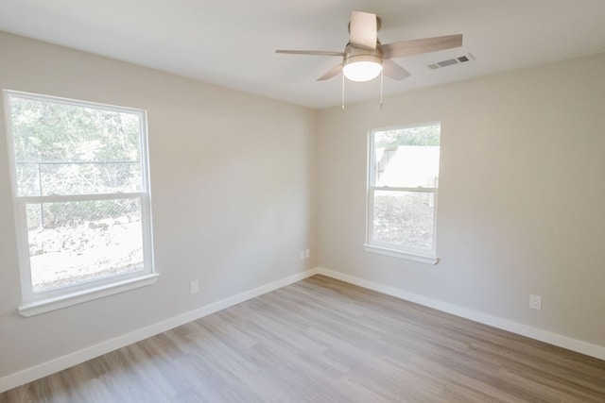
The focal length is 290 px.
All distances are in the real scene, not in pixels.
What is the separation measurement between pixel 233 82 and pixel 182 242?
173 centimetres

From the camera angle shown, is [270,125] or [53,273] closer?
[53,273]

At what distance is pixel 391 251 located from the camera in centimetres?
364

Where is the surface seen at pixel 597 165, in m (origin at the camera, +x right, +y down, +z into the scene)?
(2.38, -0.29, 2.36)

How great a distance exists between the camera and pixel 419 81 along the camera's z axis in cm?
302

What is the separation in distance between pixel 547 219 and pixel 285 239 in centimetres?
283

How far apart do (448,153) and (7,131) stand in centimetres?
377

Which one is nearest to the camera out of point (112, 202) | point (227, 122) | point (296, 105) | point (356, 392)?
point (356, 392)

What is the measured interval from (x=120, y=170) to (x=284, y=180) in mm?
1921

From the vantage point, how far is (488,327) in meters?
2.91

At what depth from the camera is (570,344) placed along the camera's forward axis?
8.32 ft

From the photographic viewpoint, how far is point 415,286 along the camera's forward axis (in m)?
3.48

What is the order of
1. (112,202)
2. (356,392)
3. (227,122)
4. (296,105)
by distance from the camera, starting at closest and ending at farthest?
(356,392) → (112,202) → (227,122) → (296,105)

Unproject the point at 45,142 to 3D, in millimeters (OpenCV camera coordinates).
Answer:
(-1949, -445, 2227)

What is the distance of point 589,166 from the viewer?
2.40 metres

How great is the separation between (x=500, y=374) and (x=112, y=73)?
3913 mm

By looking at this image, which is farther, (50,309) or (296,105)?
(296,105)

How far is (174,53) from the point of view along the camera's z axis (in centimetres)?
234

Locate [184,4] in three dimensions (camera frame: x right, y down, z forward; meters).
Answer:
(-0.68, -1.14, 1.69)

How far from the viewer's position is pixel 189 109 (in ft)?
9.61

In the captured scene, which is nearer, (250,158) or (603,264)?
(603,264)

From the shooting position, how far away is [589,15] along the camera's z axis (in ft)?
5.88

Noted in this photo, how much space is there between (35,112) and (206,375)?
2353 millimetres
